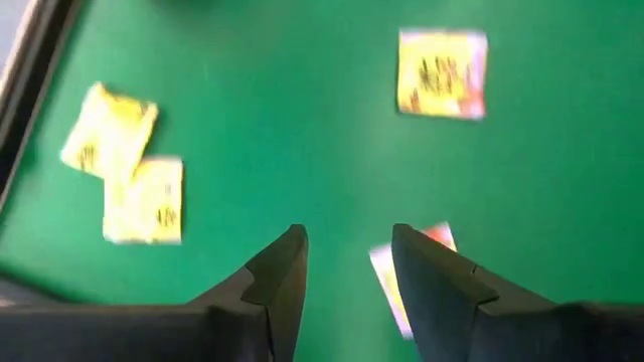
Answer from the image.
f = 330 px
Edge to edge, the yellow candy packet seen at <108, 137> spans 7 cm.
